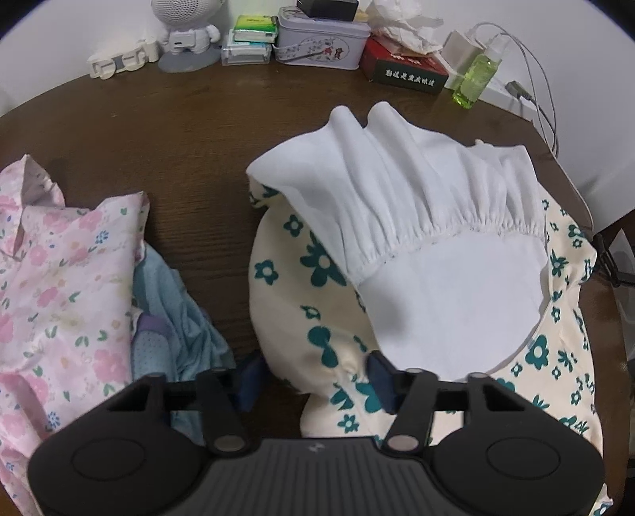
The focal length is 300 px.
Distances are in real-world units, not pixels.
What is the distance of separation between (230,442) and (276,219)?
5.47 inches

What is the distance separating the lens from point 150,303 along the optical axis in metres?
0.145

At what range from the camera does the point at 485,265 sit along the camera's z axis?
0.220m

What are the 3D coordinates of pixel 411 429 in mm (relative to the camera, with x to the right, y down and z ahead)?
(23, 35, 64)

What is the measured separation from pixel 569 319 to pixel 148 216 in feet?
1.250

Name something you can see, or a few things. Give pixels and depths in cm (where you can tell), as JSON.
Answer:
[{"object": "red box", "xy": [404, 71], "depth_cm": 27.7}, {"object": "brown table", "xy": [190, 134], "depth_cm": 21.8}, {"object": "green bottle", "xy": [474, 79], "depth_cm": 27.9}, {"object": "tin", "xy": [321, 43], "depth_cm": 25.2}, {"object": "pink floral garment", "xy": [59, 298]}]

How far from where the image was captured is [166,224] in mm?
189

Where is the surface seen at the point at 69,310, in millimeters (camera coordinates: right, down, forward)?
(-125, 12, 111)

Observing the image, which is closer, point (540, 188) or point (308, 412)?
point (308, 412)

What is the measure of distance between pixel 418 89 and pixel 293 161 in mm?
232

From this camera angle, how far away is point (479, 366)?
0.625 feet

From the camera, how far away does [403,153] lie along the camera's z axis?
0.702 feet

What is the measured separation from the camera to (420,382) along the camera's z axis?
0.283ft

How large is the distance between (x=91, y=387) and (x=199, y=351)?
0.065 m

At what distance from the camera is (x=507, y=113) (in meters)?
0.350

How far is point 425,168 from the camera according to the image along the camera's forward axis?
0.696 ft

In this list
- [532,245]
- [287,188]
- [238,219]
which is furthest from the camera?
[532,245]

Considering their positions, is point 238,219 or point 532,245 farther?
point 532,245
